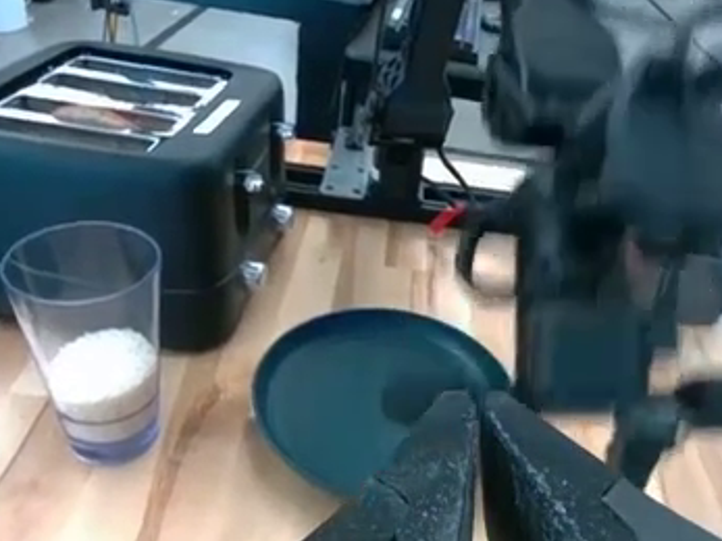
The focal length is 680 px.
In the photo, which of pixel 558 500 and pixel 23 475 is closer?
pixel 558 500

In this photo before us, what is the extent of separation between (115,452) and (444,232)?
431mm

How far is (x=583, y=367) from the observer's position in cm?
29.5

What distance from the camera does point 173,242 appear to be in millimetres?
502

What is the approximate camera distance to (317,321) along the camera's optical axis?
0.554 m

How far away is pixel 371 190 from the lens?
0.776 metres

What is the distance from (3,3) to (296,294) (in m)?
4.063

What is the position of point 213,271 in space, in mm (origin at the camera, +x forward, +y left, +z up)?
(529, 112, -1)

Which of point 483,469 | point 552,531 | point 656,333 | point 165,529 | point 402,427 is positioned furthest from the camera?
point 402,427

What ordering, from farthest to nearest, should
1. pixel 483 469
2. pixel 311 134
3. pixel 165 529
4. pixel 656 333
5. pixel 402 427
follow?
pixel 311 134 → pixel 402 427 → pixel 165 529 → pixel 656 333 → pixel 483 469

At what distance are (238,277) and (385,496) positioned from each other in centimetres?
50.7

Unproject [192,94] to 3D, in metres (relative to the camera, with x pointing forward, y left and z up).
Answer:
(0.606, 0.145, 0.152)

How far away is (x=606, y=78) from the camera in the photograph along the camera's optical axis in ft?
1.141

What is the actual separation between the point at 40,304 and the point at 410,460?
13.57 inches

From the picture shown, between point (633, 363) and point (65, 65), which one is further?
point (65, 65)

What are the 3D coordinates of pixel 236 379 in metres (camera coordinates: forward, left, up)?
(0.538, 0.097, -0.087)

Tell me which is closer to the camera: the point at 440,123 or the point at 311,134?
the point at 440,123

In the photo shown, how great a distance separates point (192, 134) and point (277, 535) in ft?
0.980

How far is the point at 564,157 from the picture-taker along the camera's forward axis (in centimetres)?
30.3

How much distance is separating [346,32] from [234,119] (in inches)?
24.01

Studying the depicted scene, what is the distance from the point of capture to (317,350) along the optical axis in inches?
21.53

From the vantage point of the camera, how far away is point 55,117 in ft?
1.754

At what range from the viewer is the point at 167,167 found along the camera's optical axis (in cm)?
47.8
